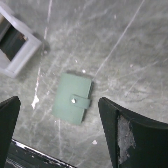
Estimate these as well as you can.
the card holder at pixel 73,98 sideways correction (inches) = 0.9 right
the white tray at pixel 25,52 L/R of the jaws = left
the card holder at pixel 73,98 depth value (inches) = 11.9
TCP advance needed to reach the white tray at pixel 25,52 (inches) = 7.1
